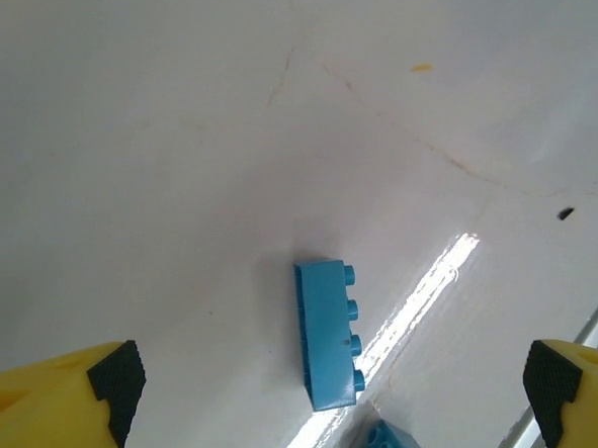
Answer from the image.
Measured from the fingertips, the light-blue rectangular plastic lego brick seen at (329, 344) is 3.4 inches away.
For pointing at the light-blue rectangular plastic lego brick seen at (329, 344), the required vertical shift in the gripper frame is down.
